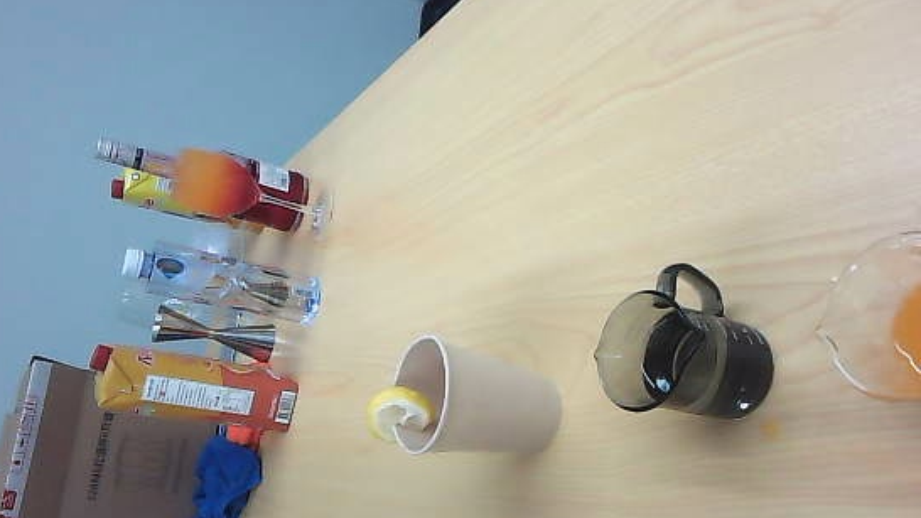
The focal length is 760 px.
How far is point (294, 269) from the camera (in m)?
1.101
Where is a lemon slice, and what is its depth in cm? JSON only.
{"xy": [402, 407], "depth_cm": 50.7}
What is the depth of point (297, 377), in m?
0.987
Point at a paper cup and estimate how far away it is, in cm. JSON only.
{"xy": [495, 407], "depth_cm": 47.8}
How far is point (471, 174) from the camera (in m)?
0.685
